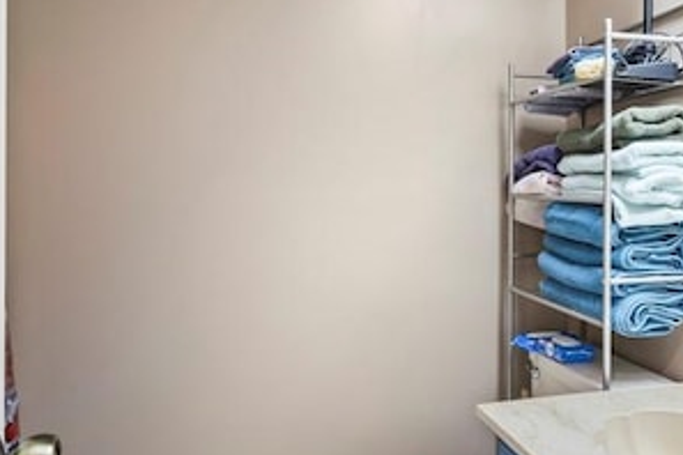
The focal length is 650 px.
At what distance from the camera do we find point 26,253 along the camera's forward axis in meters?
1.80

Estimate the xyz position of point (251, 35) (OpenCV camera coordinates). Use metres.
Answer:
(-0.23, -0.53, 1.84)

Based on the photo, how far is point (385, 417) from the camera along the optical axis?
6.31 ft

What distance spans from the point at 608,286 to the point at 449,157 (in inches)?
29.4

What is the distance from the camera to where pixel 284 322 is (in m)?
1.88

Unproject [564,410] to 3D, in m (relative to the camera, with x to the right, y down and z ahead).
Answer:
(0.42, 0.34, 1.16)

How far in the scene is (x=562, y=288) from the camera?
1.52 m

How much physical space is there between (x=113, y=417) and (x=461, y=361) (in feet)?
3.06

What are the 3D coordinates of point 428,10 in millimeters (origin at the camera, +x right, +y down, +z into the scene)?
(264, -642, 1865)

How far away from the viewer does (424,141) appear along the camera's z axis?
74.3 inches

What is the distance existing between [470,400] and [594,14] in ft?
3.96

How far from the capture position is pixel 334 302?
1891 mm

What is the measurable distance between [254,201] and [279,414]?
0.60 metres

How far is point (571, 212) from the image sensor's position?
1.42m

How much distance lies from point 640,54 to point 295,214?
1.01 m

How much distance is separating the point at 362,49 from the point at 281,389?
0.98 metres

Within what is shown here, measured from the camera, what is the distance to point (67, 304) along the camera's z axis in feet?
5.98

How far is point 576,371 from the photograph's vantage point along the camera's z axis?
1517 millimetres
